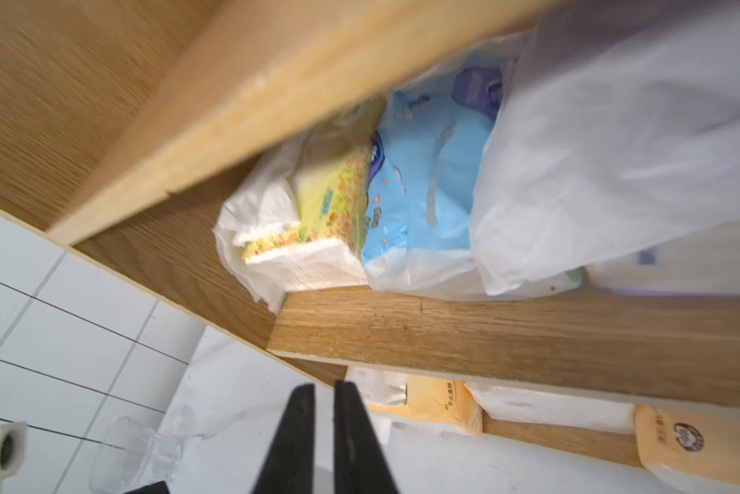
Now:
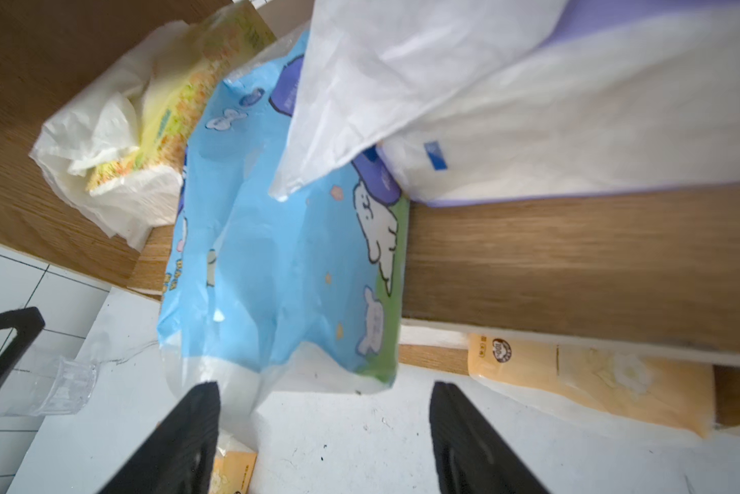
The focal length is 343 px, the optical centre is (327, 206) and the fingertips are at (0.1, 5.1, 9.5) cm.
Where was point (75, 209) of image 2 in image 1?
[233, 275]
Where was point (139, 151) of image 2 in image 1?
[301, 225]
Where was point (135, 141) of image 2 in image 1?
[296, 217]
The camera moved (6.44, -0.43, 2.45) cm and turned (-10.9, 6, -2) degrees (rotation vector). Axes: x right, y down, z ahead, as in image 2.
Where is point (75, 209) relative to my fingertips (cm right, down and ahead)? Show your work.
Match in image 1: (233, 275)
Lens distortion: small
Without the rotation = (233, 275) rotated by (10.9, -6, 2) degrees = (194, 206)
Parallax in x = 194 - 75 = 119 px
Pixels from centre = 194 - 327 = -133 px
Depth = (focal length * move right - pixels from centre * move ahead) / parallax = (343 * 6.44 - (-133) * 2.45) / 119 = (2208.92 - (-325.85)) / 119 = 2534.77 / 119 = 21.3 cm
Right of the camera = (x - centre x) * depth / focal length = (75 - 327) * 21.3 / 343 = -15.6 cm
Down from the camera = (y - centre y) * depth / focal length = (209 - 206) * 21.3 / 343 = 0.2 cm
From the fingertips = (right, down, depth) - fingertips = (-15.6, 0.2, 21.3) - (0.1, 5.1, 9.5) = (-15.7, -4.9, 11.8) cm
Would the fingertips close on that exact spot? no
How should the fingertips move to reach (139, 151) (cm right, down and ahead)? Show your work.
Match in image 1: (301, 225)
Lens distortion: small
Without the rotation = (301, 225) rotated by (10.9, -6, 2) degrees = (264, 158)
Parallax in x = 264 - 139 = 125 px
Pixels from centre = 264 - 327 = -63 px
Depth = (focal length * move right - pixels from centre * move ahead) / parallax = (343 * 6.44 - (-63) * 2.45) / 125 = (2208.92 - (-154.35)) / 125 = 2363.27 / 125 = 18.9 cm
Right of the camera ~ -10.4 cm
Down from the camera ~ -2.8 cm
From the fingertips = (right, down, depth) - fingertips = (-10.4, -2.8, 18.9) - (0.1, 5.1, 9.5) = (-10.5, -7.9, 9.4) cm
Would the fingertips close on that exact spot? no
